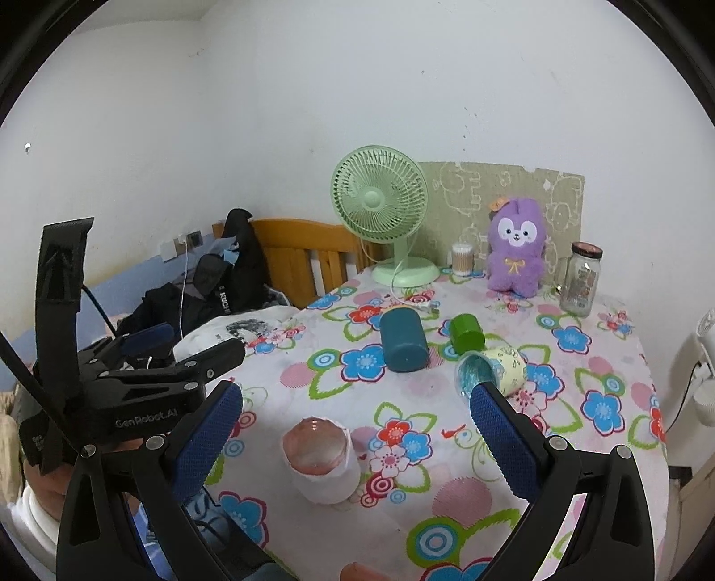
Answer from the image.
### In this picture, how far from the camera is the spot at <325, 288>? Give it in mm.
996 millimetres.

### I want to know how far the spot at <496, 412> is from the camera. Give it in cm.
8.4 centimetres.

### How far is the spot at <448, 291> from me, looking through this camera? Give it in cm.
59.4 centimetres.

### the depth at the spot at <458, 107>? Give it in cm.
50.3 centimetres.

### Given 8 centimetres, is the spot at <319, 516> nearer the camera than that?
No.

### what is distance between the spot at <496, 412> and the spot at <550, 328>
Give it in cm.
45.1 centimetres.

